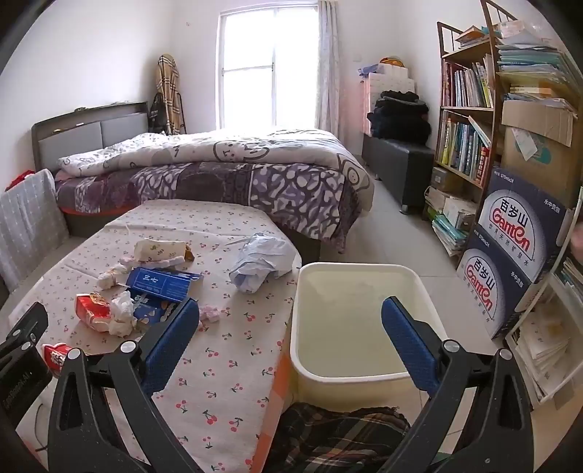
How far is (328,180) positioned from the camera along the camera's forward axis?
632mm

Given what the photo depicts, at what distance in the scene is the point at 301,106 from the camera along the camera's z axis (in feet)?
7.622

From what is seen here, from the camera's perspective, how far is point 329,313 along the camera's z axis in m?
0.450

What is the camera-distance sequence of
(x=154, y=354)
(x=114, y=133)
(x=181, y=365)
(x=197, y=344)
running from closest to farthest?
(x=154, y=354), (x=181, y=365), (x=197, y=344), (x=114, y=133)

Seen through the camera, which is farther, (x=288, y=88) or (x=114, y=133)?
(x=288, y=88)

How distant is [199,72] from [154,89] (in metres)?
0.619

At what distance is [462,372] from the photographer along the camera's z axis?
46mm

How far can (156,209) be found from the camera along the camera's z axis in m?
0.610

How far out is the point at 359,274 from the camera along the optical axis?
404mm

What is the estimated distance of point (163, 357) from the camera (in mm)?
66

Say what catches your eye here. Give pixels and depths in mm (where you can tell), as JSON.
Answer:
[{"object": "cream bin", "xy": [420, 289], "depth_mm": 340}, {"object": "plaid cloth", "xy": [346, 433]}, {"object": "bed", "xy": [226, 175], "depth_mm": 662}]

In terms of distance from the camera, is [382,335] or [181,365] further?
[382,335]

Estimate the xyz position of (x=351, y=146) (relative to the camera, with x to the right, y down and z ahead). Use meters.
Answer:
(0.700, -1.070, 2.412)

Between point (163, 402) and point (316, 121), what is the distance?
2.602 metres

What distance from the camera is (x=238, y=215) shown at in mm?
568

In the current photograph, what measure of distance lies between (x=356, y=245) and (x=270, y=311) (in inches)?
28.55

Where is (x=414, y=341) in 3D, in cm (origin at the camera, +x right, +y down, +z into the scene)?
(4.8, 4.1, 7.2)

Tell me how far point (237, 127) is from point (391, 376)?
2.956 meters
